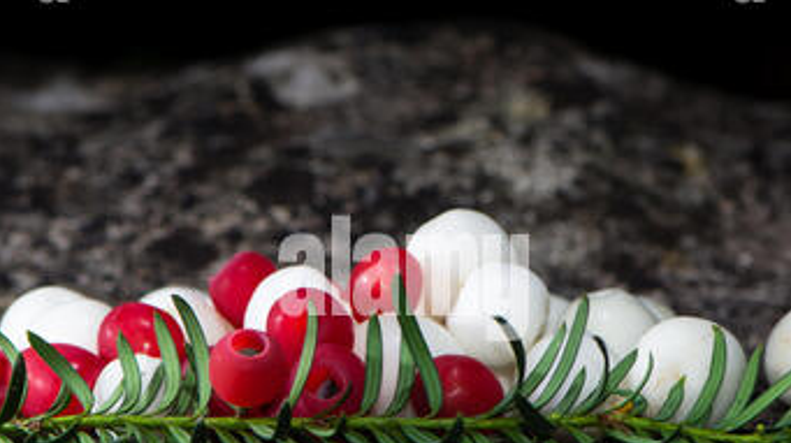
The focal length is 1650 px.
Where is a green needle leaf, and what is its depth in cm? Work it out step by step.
Pixel: (196, 351)
Edges: (182, 298), (205, 414)
Span in pixels = sqrt((205 - 182)**2 + (414 - 298)**2) = 118 px
Physical span ~ 1.2 cm
Depth = focal length * physical span / span in pixels = 1650 * 1.2 / 118 = 16.8 cm
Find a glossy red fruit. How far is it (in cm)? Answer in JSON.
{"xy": [460, 388], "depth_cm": 17.1}
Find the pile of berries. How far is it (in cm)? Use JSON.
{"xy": [444, 314], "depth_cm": 18.6}
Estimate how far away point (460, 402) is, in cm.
17.1
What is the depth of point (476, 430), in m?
0.169
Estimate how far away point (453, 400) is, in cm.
17.1
